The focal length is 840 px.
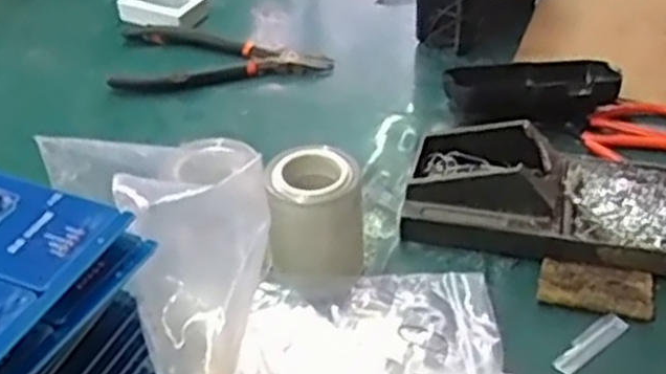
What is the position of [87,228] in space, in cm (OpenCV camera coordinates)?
(-7.9, 1.4, 27.1)

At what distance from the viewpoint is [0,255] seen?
0.871ft

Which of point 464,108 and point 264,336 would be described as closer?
point 264,336

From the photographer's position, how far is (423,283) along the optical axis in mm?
419

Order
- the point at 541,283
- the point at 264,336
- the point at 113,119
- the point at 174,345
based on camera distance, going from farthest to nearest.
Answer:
1. the point at 113,119
2. the point at 541,283
3. the point at 264,336
4. the point at 174,345

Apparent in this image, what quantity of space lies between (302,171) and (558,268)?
143 mm

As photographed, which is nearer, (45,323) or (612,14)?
(45,323)

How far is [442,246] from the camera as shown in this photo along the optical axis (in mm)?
457

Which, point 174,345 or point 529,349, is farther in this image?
point 529,349

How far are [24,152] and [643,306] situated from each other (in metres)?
0.380

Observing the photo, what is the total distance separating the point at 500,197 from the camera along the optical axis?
0.446 metres

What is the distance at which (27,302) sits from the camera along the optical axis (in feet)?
0.818

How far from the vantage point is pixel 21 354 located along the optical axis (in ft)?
0.825

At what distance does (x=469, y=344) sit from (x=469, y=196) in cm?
9.7

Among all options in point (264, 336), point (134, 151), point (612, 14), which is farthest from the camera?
point (612, 14)

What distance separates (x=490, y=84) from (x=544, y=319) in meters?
0.176

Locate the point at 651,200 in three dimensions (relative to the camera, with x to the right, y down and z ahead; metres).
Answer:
(0.179, 0.008, 0.464)

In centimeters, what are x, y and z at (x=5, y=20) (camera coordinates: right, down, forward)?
(-26.4, -13.4, 68.6)

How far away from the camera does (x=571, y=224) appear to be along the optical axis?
452mm

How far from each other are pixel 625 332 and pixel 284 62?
30.9cm

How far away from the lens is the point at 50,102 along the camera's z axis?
579 millimetres

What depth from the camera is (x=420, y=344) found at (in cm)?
37.9
